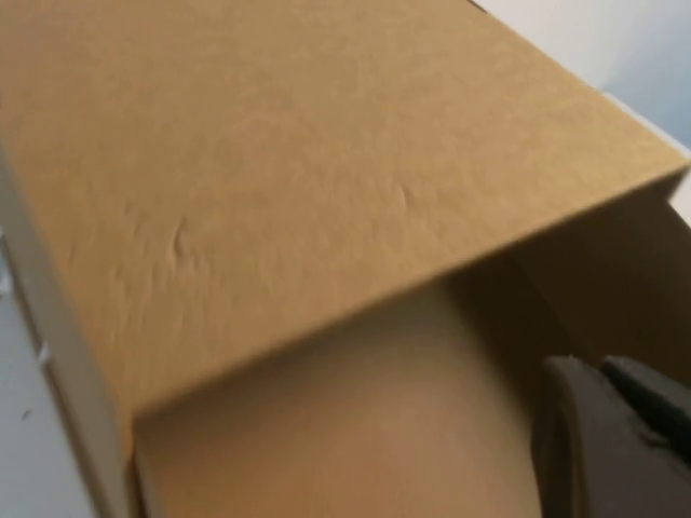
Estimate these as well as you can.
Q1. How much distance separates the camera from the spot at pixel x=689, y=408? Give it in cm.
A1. 9.5

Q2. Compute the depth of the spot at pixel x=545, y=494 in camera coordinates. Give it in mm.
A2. 109

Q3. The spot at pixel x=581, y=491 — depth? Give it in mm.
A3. 79

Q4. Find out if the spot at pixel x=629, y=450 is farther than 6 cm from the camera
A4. yes

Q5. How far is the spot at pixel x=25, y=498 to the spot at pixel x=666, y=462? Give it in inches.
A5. 12.2

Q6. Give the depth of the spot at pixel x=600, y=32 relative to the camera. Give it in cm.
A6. 73.4

